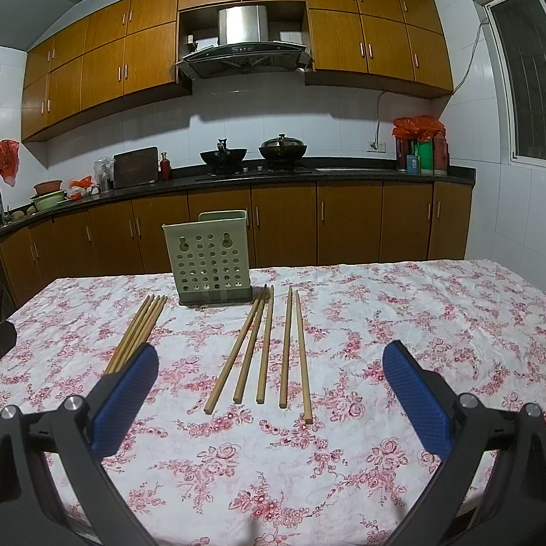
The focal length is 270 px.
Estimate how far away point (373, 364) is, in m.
0.300
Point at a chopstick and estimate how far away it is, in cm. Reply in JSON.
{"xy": [301, 337], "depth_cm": 36.2}
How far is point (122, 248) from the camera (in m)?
1.650
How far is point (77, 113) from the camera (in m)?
1.434
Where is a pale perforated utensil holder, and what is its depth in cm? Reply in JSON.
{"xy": [208, 254], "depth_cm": 42.9}
